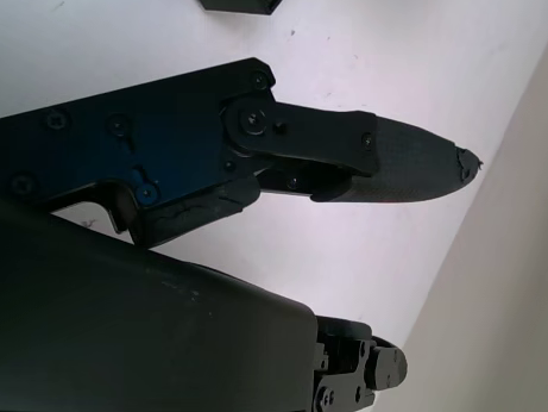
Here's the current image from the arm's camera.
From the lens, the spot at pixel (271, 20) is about 24.0 cm away.
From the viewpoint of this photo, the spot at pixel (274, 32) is 24.4 cm away.
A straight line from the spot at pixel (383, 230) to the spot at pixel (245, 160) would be 37.8 cm long.
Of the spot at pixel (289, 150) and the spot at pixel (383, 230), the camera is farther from the spot at pixel (383, 230).
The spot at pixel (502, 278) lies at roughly 64.2 cm from the camera.
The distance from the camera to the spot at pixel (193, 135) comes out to 8.1 cm.
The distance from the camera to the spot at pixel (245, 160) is 8.6 cm.
